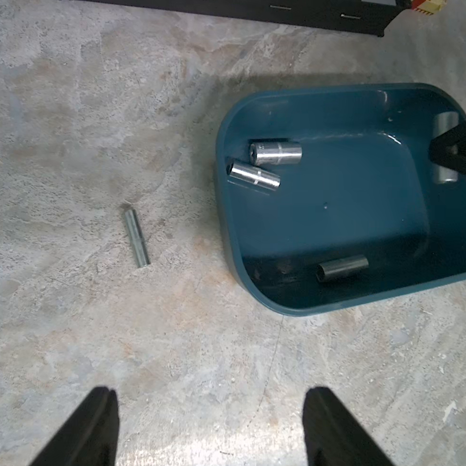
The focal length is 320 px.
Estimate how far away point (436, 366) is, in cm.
31.3
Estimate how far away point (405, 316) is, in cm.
31.6
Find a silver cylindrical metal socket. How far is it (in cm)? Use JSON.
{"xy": [272, 151], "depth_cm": 29.7}
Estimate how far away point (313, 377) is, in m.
0.289
